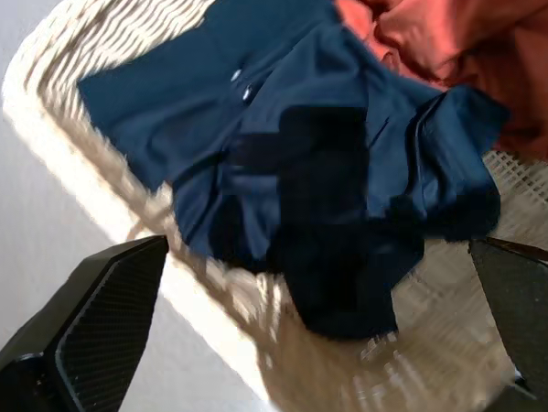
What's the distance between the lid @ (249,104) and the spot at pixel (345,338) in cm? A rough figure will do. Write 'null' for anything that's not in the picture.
null
